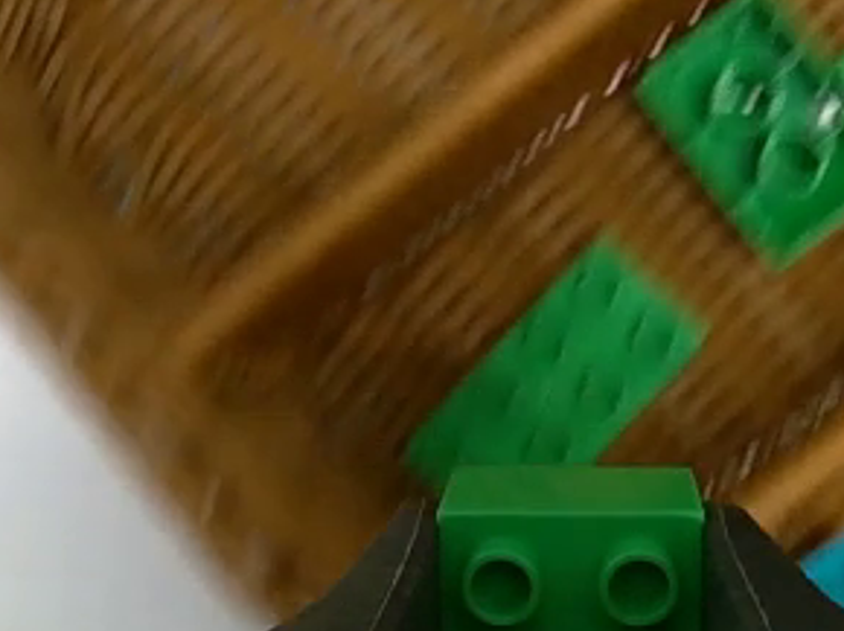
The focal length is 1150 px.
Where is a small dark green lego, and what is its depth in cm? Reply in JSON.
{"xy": [603, 344], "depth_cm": 24.2}
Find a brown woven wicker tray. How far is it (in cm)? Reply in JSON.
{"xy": [196, 27], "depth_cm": 25.2}
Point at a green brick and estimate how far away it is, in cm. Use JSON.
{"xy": [568, 565], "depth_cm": 12.9}
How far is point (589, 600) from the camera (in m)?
0.129
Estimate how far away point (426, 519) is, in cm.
13.4
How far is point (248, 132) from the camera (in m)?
0.254
